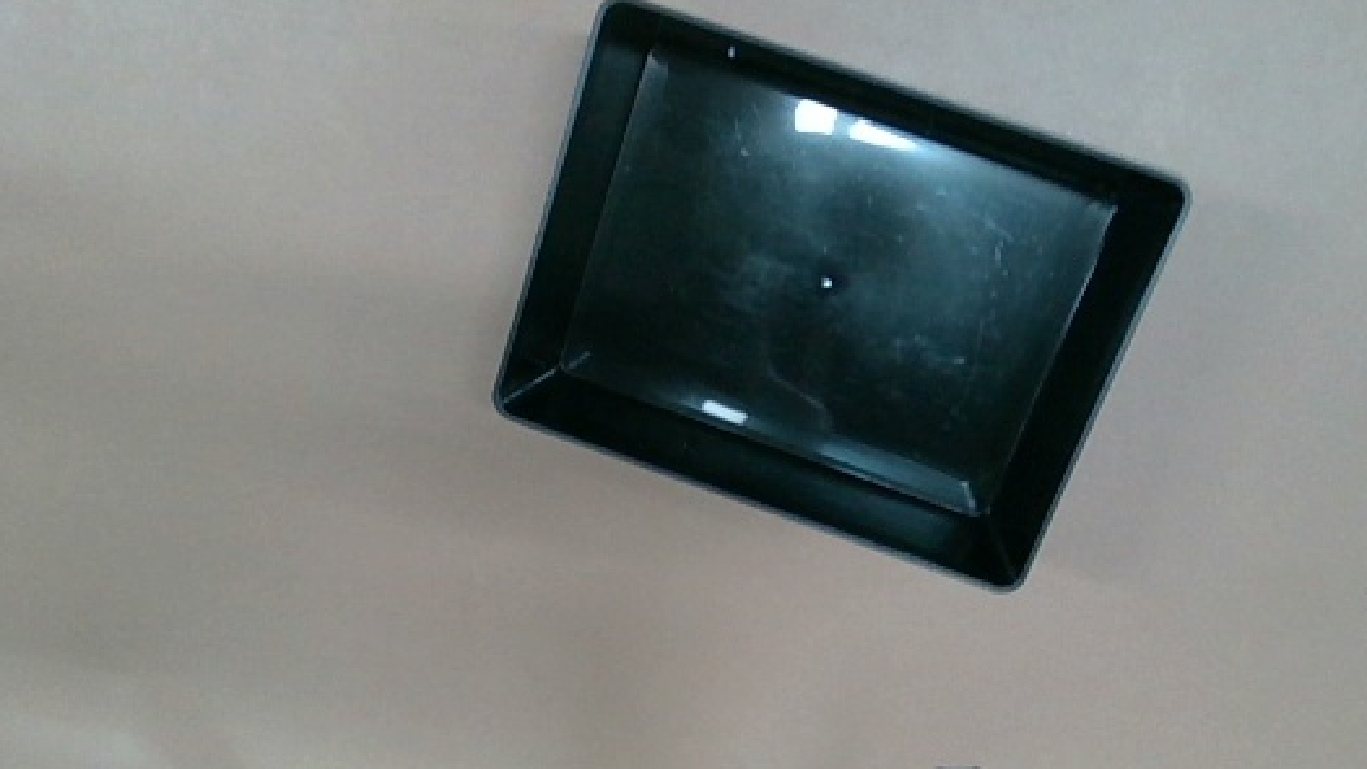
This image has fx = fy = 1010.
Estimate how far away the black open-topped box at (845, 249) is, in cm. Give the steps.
Physical span ≈ 25.5 cm
Edges: (760, 503), (899, 90)
Span in pixels = √((899 - 760)² + (503 - 90)²) = 436 px
Depth = focal length × physical span / span in pixels = 1010 × 25.5 / 436 = 59.1 cm
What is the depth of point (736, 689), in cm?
71.4
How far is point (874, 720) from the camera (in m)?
0.704
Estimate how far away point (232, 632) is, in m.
0.769
